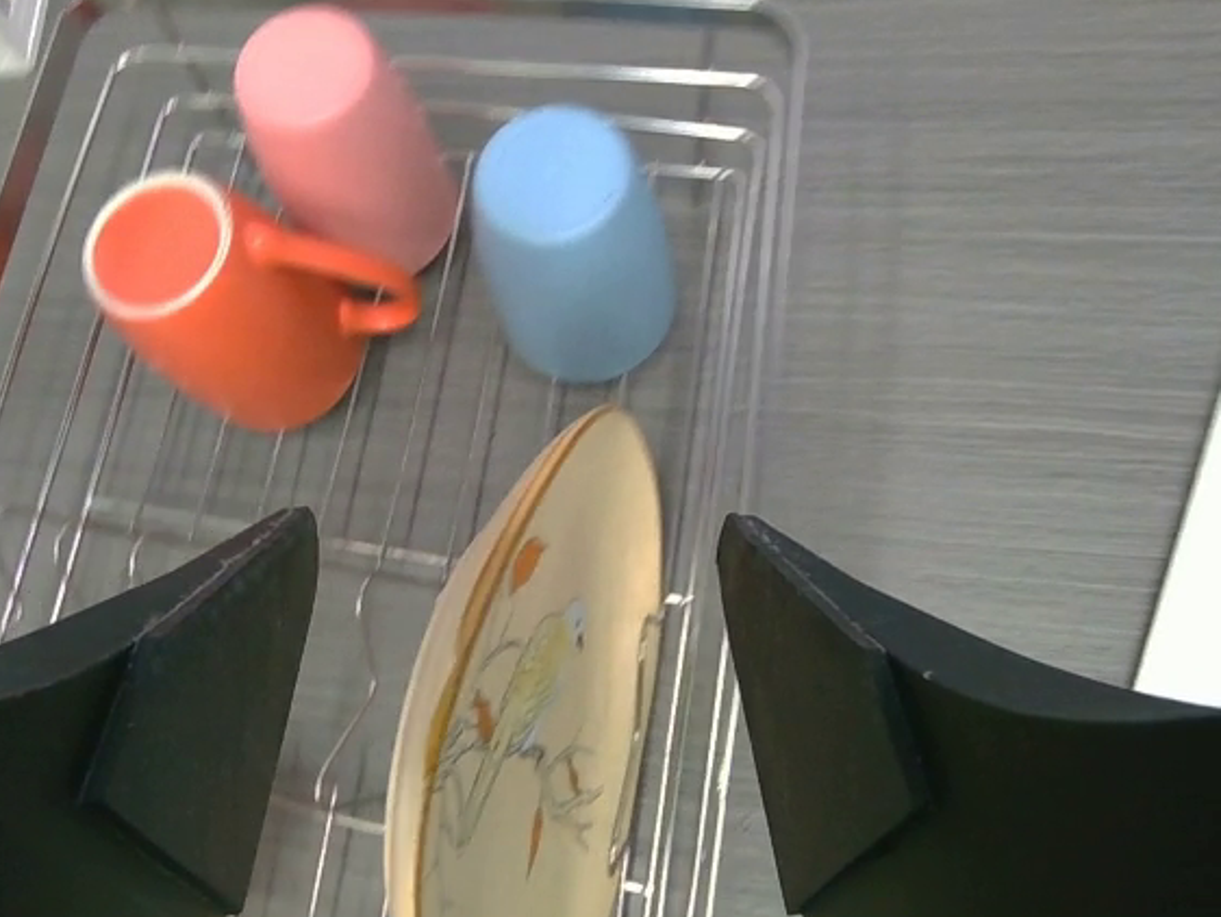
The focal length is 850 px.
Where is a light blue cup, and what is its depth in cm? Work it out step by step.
Pixel: (572, 248)
Edge pixels: (485, 279), (660, 208)
Size in pixels = sqrt((660 - 485)^2 + (279 - 208)^2) = 189 px
True size ≈ 6.8 cm
Distance = focal length * true size / size in pixels = 850 * 6.8 / 189 = 30.6 cm
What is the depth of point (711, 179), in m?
0.41
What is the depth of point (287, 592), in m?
0.13
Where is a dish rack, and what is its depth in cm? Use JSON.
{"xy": [64, 481], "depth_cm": 42.5}
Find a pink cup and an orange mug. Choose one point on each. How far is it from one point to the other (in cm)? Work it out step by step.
Pink cup: pixel (344, 146), depth ≈ 31.0 cm
Orange mug: pixel (237, 307), depth ≈ 29.6 cm
Gap across the image ≈ 7.0 cm
Depth gap = 31.0 - 29.6 = 1.4 cm
Total distance = sqrt(gap across the image^2 + depth gap^2) = sqrt(7.0^2 + 1.4^2) = 7.1 cm
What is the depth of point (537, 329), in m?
0.34
